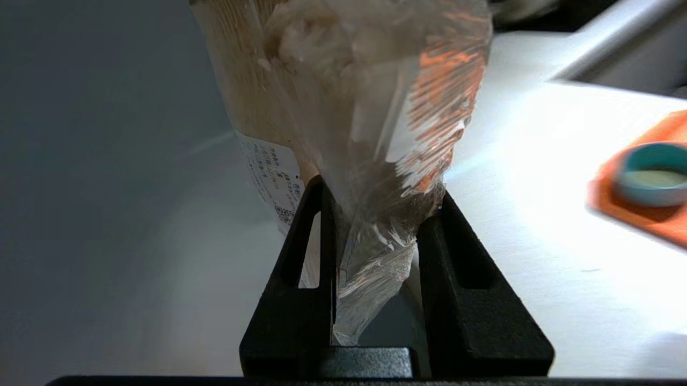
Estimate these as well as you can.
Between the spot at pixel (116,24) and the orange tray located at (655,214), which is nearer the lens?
spot at pixel (116,24)
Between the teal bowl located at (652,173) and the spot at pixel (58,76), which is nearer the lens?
spot at pixel (58,76)
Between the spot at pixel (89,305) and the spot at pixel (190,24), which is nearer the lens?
spot at pixel (190,24)
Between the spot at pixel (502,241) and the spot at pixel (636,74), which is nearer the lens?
spot at pixel (502,241)
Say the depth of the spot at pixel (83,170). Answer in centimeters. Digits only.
52.4
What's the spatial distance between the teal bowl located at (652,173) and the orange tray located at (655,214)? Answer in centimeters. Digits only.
9.0
